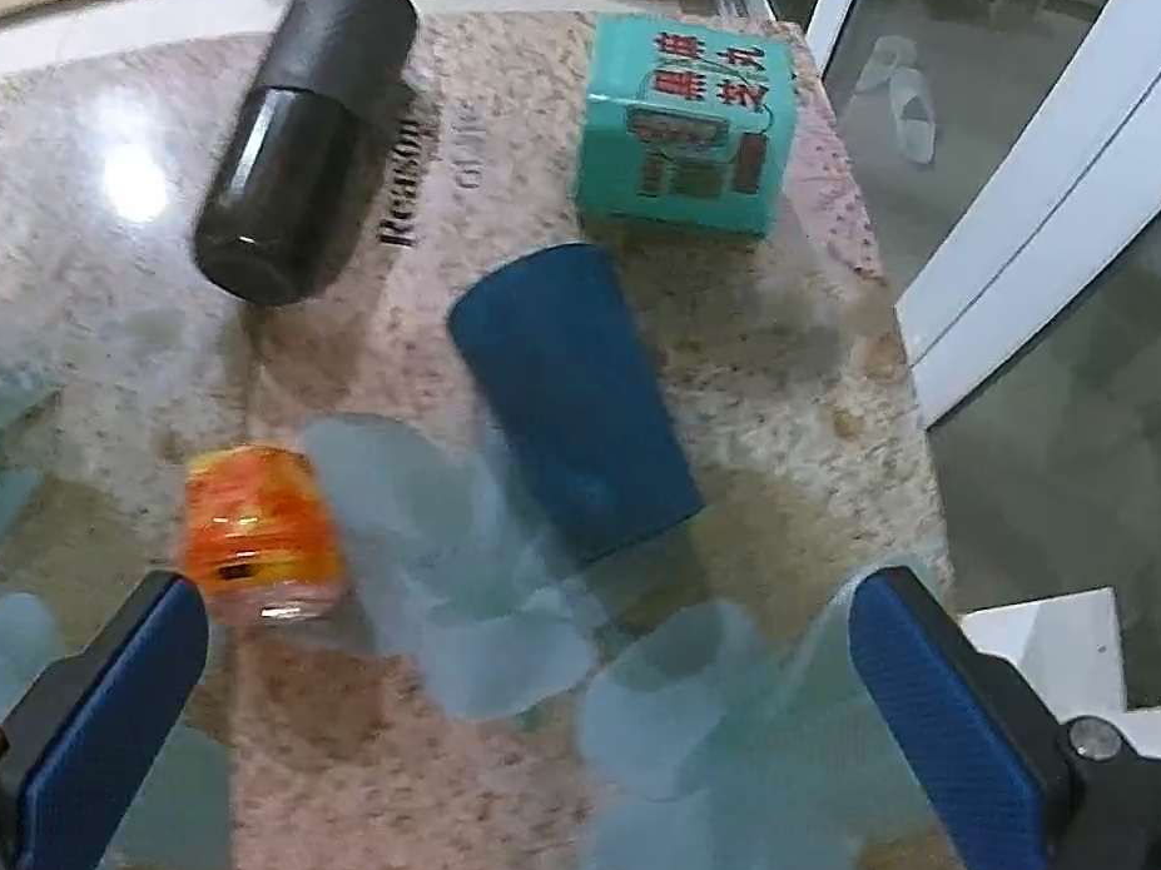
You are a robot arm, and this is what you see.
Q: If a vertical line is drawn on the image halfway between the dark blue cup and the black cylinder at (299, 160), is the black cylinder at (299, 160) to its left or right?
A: Left.
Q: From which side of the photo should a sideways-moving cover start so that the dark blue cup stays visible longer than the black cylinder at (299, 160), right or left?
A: Left.
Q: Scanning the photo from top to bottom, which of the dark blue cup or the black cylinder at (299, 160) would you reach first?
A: The black cylinder.
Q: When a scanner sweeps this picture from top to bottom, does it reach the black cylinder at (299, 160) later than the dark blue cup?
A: No.
